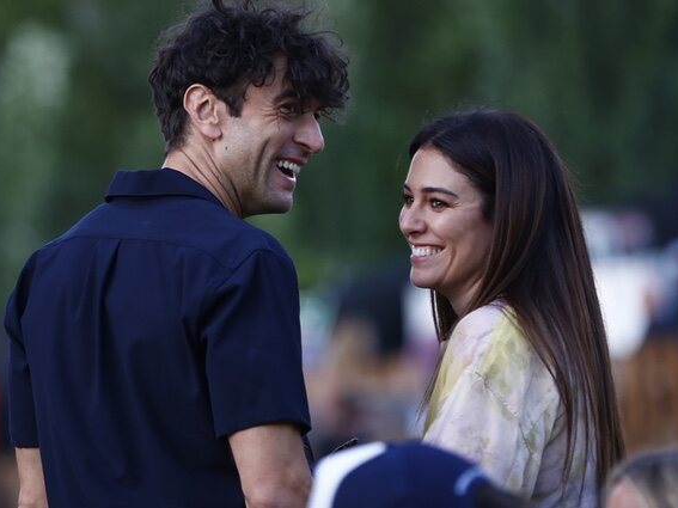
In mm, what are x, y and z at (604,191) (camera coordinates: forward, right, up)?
(27481, 2329, 545)

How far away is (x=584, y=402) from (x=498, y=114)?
769 mm

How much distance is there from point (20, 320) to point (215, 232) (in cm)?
73

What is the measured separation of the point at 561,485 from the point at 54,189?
125 ft

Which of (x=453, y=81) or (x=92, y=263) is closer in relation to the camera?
(x=92, y=263)

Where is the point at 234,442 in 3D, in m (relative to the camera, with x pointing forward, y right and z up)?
(5.85, -0.19, -0.35)

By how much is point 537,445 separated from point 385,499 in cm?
166

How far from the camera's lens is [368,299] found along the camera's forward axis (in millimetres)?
27202

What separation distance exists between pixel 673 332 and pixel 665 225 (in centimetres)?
101

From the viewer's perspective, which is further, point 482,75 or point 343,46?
point 482,75

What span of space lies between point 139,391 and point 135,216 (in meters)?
0.47

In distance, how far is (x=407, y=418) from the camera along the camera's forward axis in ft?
79.8

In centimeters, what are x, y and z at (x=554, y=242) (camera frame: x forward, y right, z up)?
(654, 45, 2)

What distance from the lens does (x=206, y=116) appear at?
6.47m

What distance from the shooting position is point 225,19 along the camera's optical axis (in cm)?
649

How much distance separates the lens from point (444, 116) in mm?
6893

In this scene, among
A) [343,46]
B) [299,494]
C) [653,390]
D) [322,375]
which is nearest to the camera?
[299,494]

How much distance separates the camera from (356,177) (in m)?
37.3

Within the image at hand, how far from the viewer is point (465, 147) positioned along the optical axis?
658cm

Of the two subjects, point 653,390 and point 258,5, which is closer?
point 258,5

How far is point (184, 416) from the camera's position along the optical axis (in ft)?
19.5

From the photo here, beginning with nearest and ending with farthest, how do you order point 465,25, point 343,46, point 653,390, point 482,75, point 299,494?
point 299,494 < point 343,46 < point 653,390 < point 482,75 < point 465,25

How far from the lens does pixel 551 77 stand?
2545 cm
